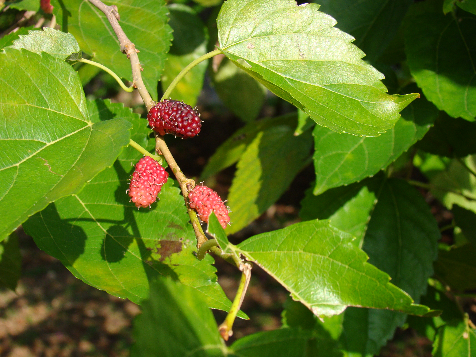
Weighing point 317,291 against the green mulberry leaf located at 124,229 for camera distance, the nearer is point 317,291.
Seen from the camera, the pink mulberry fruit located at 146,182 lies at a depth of 19 cm.
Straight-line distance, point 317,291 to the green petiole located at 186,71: 10 cm.
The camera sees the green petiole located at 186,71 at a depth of 22 cm.
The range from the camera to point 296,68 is 22 cm.
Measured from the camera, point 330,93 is 22 cm away.
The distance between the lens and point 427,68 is 27 cm.
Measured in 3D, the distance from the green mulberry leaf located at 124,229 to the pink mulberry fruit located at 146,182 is 4 cm.
